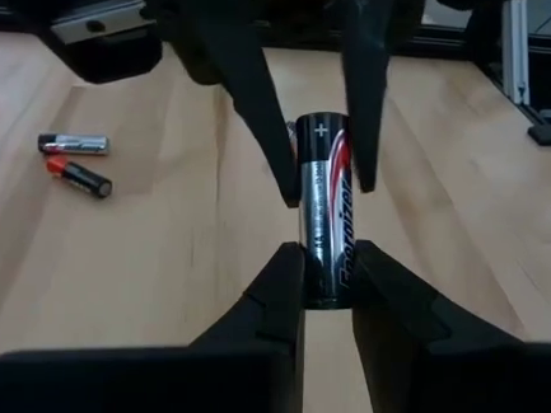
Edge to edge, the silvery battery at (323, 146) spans 13 millimetres.
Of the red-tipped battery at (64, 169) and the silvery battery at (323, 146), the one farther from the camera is the red-tipped battery.
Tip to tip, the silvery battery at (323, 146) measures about 50 millimetres.
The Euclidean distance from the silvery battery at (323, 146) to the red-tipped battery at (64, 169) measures 244 millimetres.
